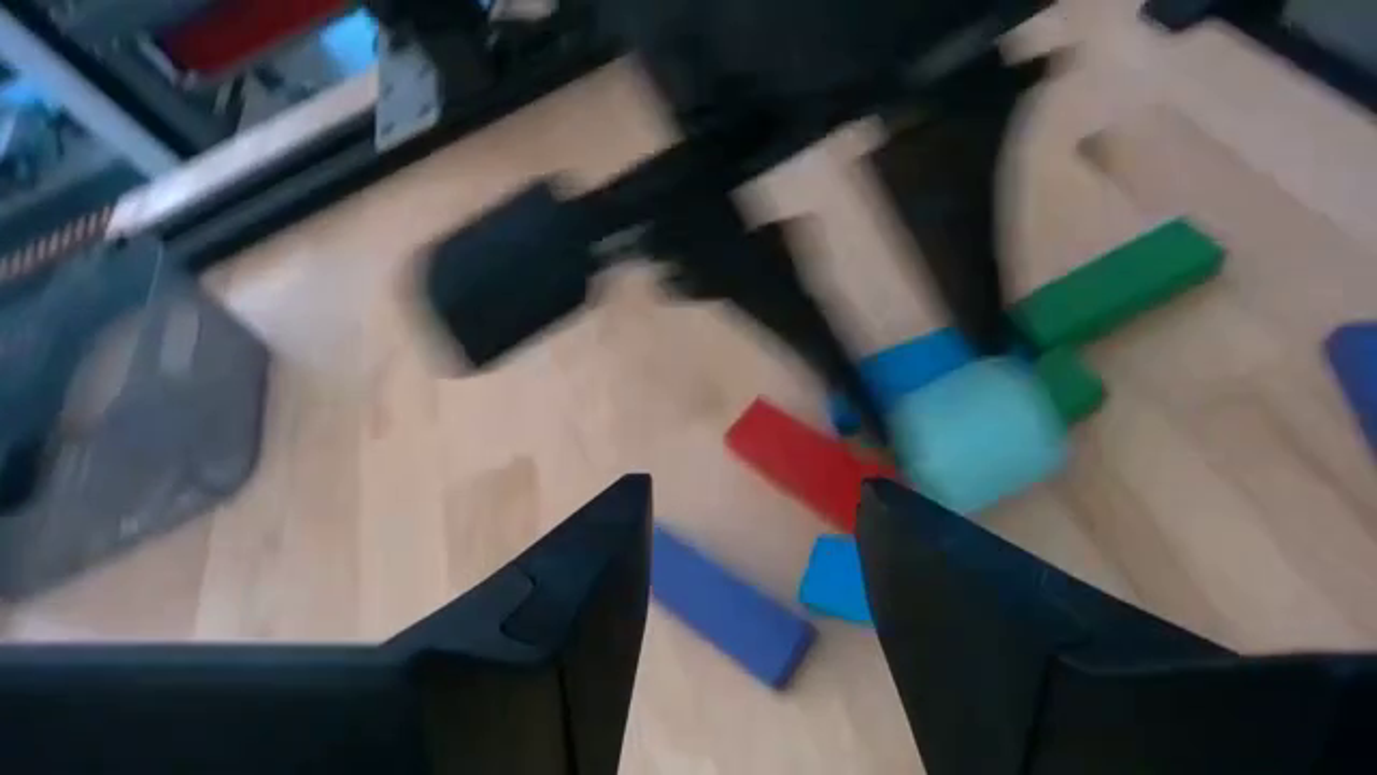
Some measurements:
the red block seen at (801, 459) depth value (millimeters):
262
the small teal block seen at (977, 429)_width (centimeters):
3.8
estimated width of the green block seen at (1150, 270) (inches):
0.9
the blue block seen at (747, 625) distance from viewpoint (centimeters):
23.6
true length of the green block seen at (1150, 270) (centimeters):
7.5
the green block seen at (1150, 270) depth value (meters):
0.253
